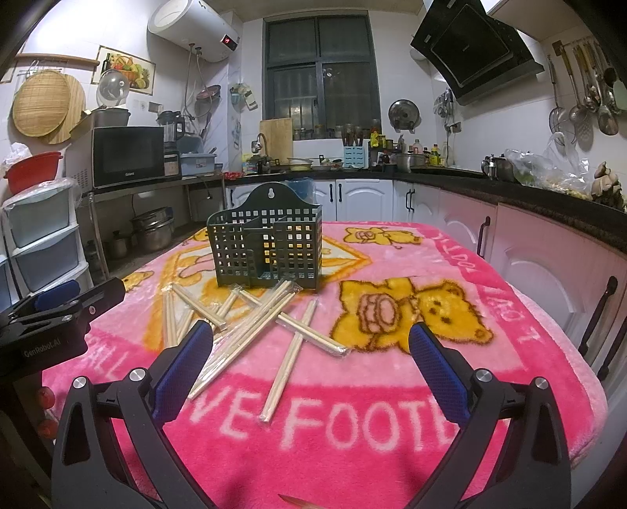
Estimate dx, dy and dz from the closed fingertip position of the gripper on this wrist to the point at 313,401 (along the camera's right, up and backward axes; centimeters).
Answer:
(0.1, -8.4, -4.7)

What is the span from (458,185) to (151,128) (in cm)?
126.6

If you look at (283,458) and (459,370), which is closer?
(459,370)

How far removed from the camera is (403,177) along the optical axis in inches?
49.70

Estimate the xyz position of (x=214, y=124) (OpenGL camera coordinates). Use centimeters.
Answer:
(-87.0, 119.8, -179.8)

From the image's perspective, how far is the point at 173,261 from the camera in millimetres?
514

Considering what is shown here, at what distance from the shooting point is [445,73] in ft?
3.527

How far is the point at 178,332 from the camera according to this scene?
0.264 m

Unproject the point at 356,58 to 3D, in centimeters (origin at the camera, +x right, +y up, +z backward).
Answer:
(45.7, 199.8, -177.2)

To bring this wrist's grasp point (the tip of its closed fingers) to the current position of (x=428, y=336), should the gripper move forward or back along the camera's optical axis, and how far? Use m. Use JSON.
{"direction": "back", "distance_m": 0.038}

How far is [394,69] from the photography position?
1687 millimetres

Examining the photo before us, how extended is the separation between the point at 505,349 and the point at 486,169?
1079 mm

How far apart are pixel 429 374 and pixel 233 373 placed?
0.615ft

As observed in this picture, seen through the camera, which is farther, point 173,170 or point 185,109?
point 185,109

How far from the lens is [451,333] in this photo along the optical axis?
240 mm

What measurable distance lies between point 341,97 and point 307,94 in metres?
0.346

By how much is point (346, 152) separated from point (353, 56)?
110.9cm

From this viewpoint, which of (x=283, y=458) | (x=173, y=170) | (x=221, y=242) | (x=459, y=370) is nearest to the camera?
(x=459, y=370)

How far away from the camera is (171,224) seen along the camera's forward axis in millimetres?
1174

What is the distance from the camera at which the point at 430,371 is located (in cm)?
8.2

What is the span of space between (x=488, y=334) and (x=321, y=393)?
21.2 centimetres

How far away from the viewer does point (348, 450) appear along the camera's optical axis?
12.8 centimetres

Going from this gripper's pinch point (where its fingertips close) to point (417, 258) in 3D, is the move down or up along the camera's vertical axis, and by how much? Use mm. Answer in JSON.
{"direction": "up", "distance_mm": 35}

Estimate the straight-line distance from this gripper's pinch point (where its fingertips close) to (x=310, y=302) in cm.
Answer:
20.0

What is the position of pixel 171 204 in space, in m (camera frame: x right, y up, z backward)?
(-1.065, 0.401, -1.586)

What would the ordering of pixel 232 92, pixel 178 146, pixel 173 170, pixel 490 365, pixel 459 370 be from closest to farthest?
1. pixel 459 370
2. pixel 490 365
3. pixel 173 170
4. pixel 178 146
5. pixel 232 92

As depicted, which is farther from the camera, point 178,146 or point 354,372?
point 178,146
